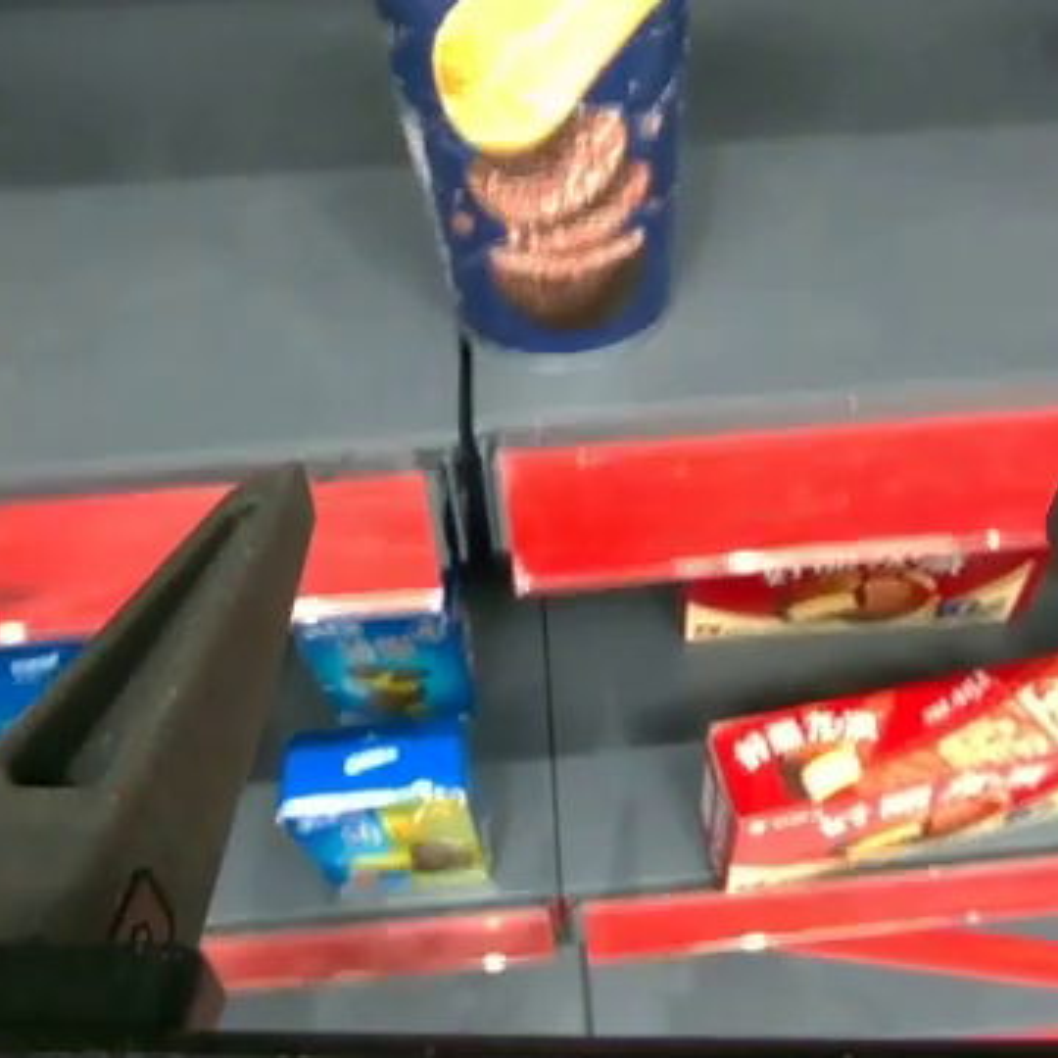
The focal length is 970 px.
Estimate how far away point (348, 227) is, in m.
0.315
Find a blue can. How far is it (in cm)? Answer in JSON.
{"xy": [553, 201], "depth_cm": 23.5}
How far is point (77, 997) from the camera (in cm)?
6.0
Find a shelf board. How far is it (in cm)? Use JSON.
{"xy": [66, 268], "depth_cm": 30.4}
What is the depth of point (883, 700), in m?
0.522
